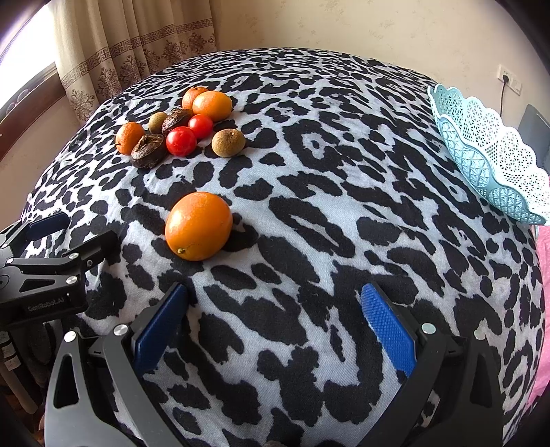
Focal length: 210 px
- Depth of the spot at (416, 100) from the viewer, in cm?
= 23.2
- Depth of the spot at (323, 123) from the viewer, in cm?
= 19.4
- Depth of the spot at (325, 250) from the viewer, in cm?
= 12.1
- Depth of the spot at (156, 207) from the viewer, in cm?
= 14.8
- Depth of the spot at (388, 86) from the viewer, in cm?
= 25.6
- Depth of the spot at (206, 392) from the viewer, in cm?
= 7.5
